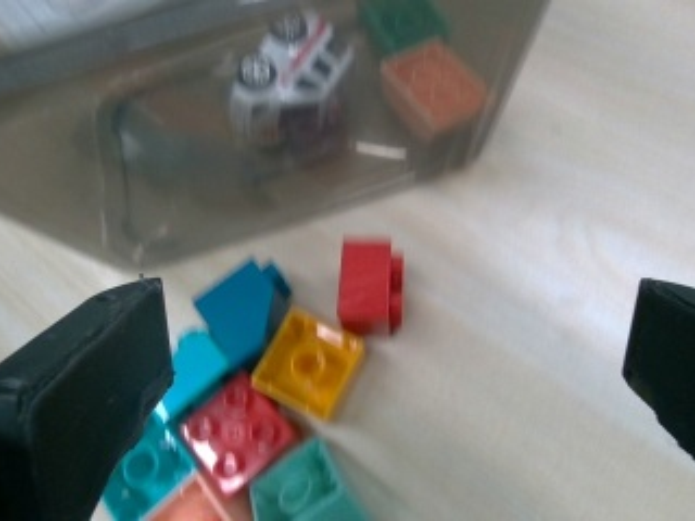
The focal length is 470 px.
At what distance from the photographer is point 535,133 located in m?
0.231

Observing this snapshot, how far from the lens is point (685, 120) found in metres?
0.225

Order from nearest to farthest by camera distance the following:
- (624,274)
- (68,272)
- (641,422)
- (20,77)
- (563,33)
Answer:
(20,77) < (641,422) < (624,274) < (68,272) < (563,33)

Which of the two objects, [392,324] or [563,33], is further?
[563,33]

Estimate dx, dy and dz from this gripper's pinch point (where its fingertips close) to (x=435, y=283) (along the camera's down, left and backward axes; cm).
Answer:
(0.4, -2.8, -9.4)

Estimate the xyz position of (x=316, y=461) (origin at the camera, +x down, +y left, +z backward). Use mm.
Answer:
(73, 11, -172)

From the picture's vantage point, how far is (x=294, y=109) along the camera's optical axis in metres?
0.143

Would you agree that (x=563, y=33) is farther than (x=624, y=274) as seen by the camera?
Yes

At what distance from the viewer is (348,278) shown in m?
0.178

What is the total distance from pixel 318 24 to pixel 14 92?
2.67 inches

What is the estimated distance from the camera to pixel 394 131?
174 mm

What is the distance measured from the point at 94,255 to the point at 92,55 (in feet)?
0.377

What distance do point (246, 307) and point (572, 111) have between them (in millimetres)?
185

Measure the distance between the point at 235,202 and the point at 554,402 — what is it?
147 mm

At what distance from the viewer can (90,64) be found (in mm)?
98

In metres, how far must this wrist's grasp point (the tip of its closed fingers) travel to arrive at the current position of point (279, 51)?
0.065

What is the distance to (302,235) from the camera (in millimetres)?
223

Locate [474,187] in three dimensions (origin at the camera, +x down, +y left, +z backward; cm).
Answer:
(-3.4, -6.0, -22.3)

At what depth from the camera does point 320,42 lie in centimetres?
12.0

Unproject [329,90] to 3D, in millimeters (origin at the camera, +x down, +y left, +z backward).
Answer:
(-51, 5, -141)

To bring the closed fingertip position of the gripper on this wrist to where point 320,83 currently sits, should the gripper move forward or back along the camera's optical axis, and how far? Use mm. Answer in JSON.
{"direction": "forward", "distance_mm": 24}

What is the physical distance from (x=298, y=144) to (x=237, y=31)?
0.203ft

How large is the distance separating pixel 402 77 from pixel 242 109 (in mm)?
51

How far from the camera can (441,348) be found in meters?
0.195

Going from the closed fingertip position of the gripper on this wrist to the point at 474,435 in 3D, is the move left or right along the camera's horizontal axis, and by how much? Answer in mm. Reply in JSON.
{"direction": "right", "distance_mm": 38}

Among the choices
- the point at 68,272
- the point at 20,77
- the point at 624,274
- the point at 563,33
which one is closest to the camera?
the point at 20,77

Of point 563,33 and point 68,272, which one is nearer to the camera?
point 68,272
